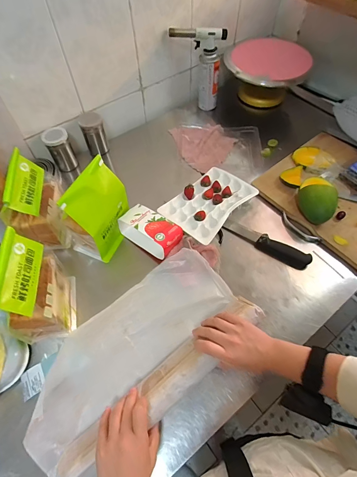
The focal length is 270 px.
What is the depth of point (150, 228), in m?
0.61
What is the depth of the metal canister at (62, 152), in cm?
78.5
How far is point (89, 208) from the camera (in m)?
0.56
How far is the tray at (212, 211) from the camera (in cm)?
70.5
